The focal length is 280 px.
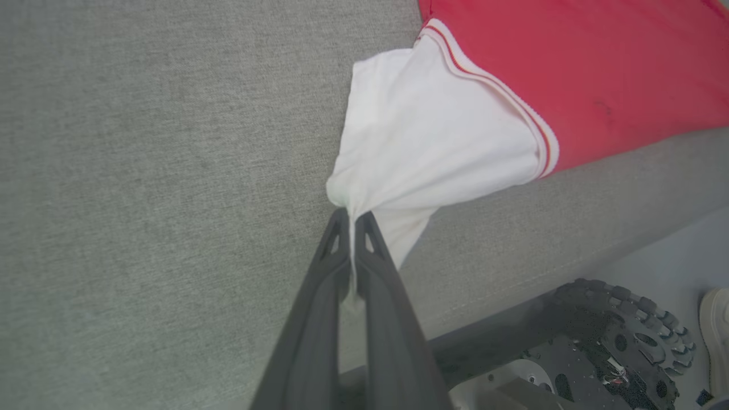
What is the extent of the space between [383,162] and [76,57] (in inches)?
6.92

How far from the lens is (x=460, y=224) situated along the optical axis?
0.177 m

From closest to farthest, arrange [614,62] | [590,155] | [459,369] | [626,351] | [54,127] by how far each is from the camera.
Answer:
[54,127], [590,155], [614,62], [459,369], [626,351]

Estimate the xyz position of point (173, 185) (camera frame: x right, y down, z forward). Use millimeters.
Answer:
(-98, -4, 141)

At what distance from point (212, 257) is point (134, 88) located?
0.326 ft

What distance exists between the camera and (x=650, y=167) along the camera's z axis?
0.734 ft

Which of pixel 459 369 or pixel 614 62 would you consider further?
pixel 459 369

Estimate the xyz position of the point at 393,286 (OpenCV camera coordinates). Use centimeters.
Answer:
(0.7, 2.3, 7.0)

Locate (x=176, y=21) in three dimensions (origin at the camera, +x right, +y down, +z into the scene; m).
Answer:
(-0.108, -0.098, 0.155)

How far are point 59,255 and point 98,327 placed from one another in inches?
1.56

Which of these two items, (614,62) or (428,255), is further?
(614,62)

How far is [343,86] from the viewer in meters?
0.167

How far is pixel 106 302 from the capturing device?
0.127 metres

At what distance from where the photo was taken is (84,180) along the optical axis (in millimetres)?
132

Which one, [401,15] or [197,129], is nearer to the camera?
[197,129]

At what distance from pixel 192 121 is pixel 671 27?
406 millimetres

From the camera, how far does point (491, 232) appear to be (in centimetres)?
18.3

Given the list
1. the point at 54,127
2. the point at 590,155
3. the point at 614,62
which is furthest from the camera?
the point at 614,62

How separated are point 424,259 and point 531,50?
0.165 metres

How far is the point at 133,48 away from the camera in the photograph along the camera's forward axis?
0.484 feet

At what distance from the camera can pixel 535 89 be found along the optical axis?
0.603 ft

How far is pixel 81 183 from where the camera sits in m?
0.132

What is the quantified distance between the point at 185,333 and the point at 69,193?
9.0cm
